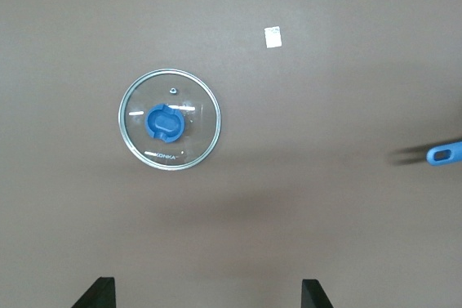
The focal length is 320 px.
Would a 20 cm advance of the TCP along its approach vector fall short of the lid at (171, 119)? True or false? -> true
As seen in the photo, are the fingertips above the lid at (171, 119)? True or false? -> False.
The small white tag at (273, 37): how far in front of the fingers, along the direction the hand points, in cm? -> Approximately 37.0 cm.
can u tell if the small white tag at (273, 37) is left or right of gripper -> Right.
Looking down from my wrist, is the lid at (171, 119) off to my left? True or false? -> true
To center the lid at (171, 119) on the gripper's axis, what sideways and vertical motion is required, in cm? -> Left by 8.3 cm; up by 10.4 cm.
